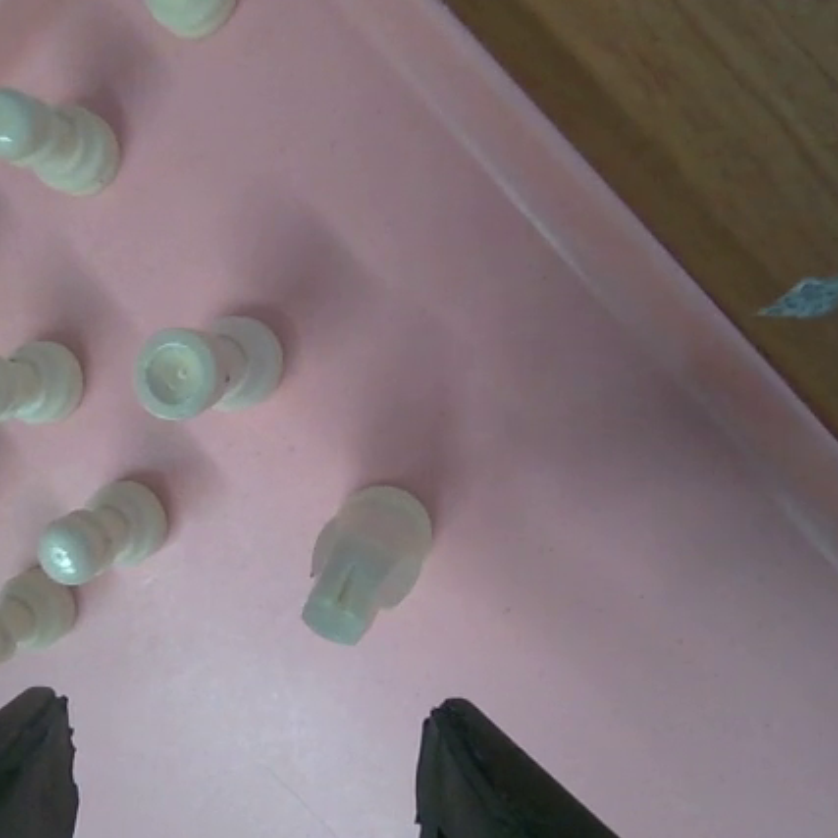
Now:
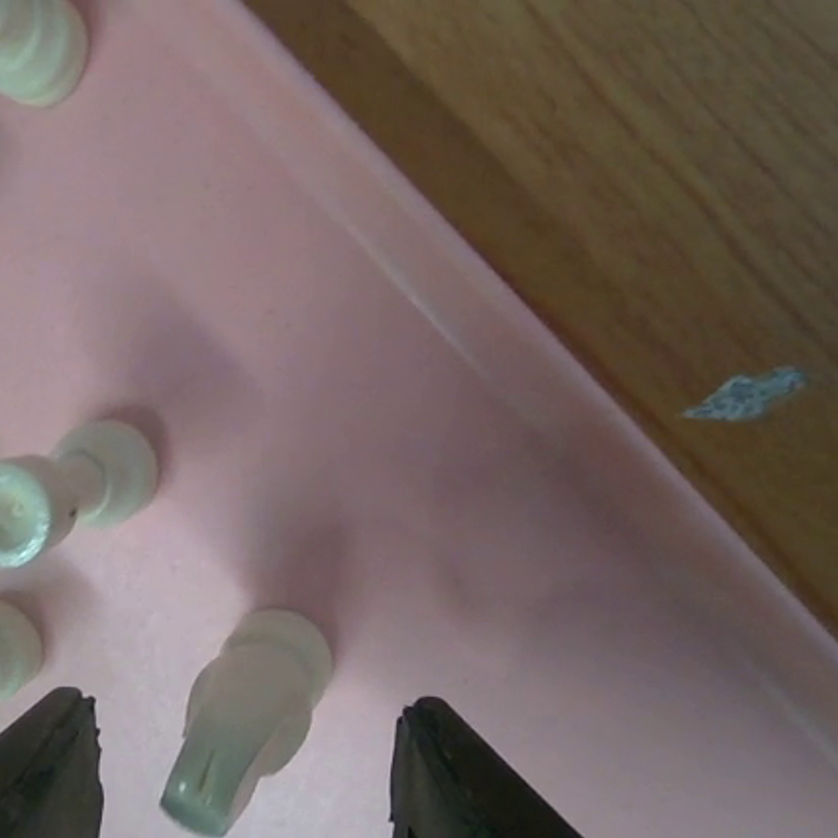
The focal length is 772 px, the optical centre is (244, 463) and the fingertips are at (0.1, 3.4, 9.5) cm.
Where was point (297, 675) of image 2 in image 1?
[408, 531]
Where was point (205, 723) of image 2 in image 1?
[344, 547]
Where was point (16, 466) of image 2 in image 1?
[187, 332]
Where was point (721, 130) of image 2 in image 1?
[804, 59]
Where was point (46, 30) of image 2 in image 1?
out of view
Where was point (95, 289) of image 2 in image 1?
[234, 202]
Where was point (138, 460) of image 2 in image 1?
[270, 350]
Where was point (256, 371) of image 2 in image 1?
[378, 273]
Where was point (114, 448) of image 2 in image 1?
[251, 337]
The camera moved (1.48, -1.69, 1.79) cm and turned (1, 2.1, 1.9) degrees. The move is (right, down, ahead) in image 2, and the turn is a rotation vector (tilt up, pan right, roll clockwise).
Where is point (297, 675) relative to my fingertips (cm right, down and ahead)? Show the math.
Match in image 1: (408, 531)
Lens distortion: small
With the camera's turn undone = (408, 531) rotated by (-1, -2.1, -1.9) degrees = (381, 539)
Parallax in y = 539 - 675 = -136 px
Pixels from centre = 539 - 463 = 76 px
Depth = (focal length * move down - pixels from centre * move ahead) / parallax = (772 * (-1.69) - 76 * 1.79) / (-136) = (-1304.68 - 136.04) / (-136) = -1440.72 / (-136) = 10.6 cm
Right of the camera = (x - centre x) * depth / focal length = (297 - 244) * 10.6 / 772 = 0.7 cm
Down from the camera = (y - centre y) * depth / focal length = (675 - 463) * 10.6 / 772 = 2.9 cm
Offset = (right, down, depth) - fingertips = (0.7, 2.9, 10.6) - (0.1, 3.4, 9.5) = (0.6, -0.5, 1.1) cm
Between the fingers? maybe
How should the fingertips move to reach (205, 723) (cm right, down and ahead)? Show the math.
Match in image 1: (344, 547)
Lens distortion: small
With the camera's turn undone = (344, 547) rotated by (-1, -2.1, -1.9) degrees = (318, 557)
Parallax in y = 557 - 723 = -166 px
Pixels from centre = 557 - 463 = 94 px
Depth = (focal length * move down - pixels from centre * move ahead) / parallax = (772 * (-1.69) - 94 * 1.79) / (-166) = (-1304.68 - 168.26) / (-166) = -1472.94 / (-166) = 8.9 cm
Right of the camera = (x - centre x) * depth / focal length = (205 - 244) * 8.9 / 772 = -0.4 cm
Down from the camera = (y - centre y) * depth / focal length = (723 - 463) * 8.9 / 772 = 3.0 cm
Offset = (right, down, depth) - fingertips = (-0.4, 3.0, 8.9) - (0.1, 3.4, 9.5) = (-0.5, -0.4, -0.6) cm
Between the fingers? yes
